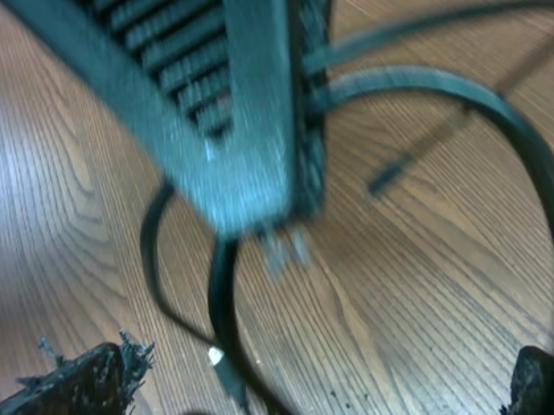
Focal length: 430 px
In the depth comparison of the surface at 37,329 and the surface at 464,0, the closer one is the surface at 37,329.
The estimated depth of the surface at 263,168 from the camera is 7 cm.
Of the surface at 165,226 and the surface at 352,247, the more remote from the camera is the surface at 165,226.
From the lens, the surface at 529,24 is about 45 cm away.
Along the camera's viewing axis, the surface at 154,243 is 41 cm out.
A straight line from the surface at 165,226 to the surface at 263,168 would be 37 cm long.
